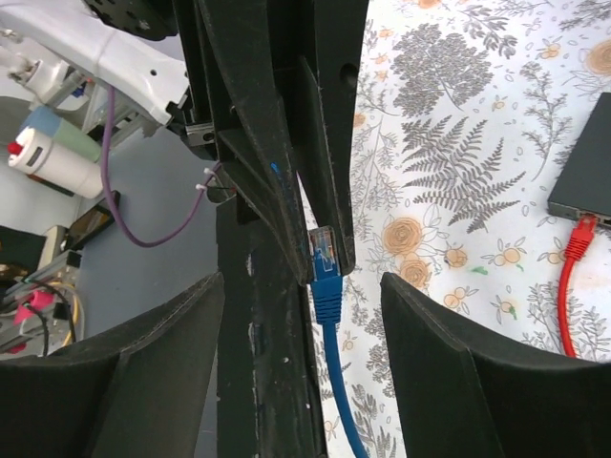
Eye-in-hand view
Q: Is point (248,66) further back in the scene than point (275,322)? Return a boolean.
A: False
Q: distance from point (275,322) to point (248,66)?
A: 32.3 cm
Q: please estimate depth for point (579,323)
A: 26.2 cm
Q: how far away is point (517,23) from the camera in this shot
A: 38.8 cm
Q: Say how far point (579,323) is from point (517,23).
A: 31.2 cm
